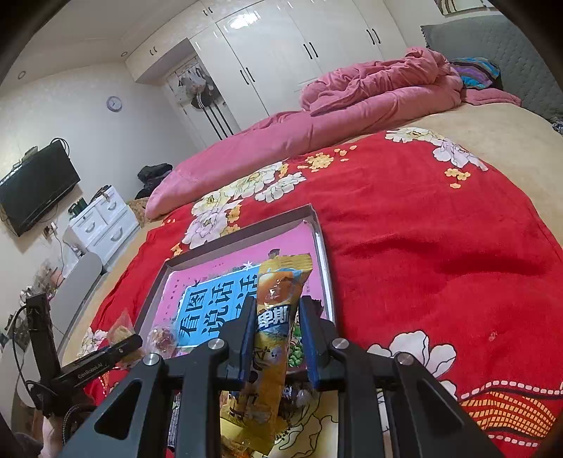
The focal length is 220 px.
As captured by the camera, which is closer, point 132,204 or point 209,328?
point 209,328

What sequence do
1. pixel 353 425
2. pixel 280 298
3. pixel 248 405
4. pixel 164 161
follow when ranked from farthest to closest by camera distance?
1. pixel 164 161
2. pixel 280 298
3. pixel 248 405
4. pixel 353 425

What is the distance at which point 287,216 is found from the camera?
31.9 cm

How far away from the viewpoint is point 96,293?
59.4 centimetres

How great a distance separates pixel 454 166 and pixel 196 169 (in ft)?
2.498

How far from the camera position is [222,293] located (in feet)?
0.950

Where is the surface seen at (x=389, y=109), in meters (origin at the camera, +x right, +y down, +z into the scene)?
(0.351, -0.435, 0.519)

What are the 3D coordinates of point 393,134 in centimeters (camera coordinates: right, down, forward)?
(25.9, -25.3, 39.2)

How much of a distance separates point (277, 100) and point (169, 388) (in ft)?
8.928

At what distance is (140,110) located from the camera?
2.015m

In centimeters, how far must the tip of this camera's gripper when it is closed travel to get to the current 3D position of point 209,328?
16.6

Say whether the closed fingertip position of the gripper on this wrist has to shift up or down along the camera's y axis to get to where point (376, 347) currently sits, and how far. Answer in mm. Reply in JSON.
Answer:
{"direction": "down", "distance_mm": 45}

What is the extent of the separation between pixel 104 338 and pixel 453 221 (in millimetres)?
640

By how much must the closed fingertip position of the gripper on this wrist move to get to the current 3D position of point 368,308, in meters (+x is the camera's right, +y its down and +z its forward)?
(0.081, 0.020, 0.054)

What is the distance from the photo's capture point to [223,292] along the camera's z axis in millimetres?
290

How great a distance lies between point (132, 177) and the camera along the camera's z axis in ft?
6.230

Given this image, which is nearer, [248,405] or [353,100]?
[248,405]

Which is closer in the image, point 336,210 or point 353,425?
point 353,425

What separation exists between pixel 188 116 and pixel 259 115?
140.5cm

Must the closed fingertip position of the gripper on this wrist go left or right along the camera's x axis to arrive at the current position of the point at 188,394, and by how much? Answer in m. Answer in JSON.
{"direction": "left", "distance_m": 0.028}

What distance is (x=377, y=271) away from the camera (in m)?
0.206

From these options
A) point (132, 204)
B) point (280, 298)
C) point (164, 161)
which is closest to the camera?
point (280, 298)

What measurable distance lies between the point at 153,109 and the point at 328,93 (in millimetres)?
2934

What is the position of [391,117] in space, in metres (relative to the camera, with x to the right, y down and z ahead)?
(0.361, -0.414, 0.534)

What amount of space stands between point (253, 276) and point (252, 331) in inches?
7.76

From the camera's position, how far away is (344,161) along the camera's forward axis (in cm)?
40.9

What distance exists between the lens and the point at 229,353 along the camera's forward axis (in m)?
0.075
